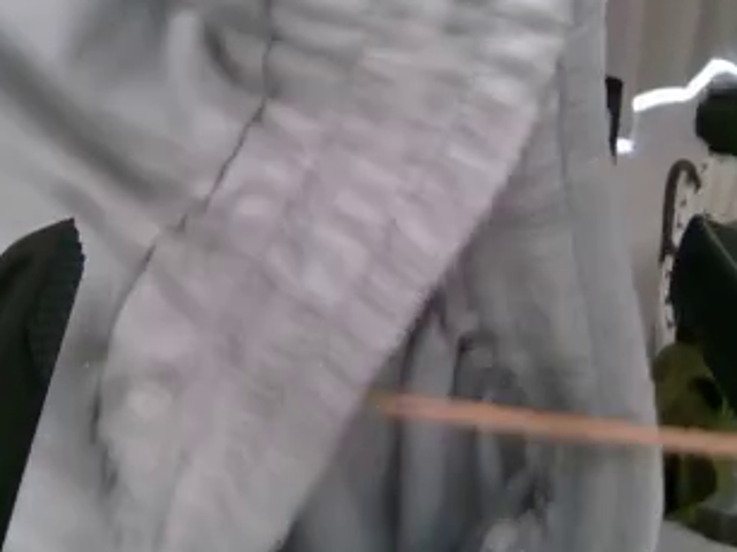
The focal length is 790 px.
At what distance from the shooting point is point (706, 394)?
0.786 metres

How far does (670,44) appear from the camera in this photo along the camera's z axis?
5.620 ft

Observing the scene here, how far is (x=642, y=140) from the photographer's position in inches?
69.77

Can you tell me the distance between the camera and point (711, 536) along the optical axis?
115.5 cm

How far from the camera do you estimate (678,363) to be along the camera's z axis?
2.657 feet
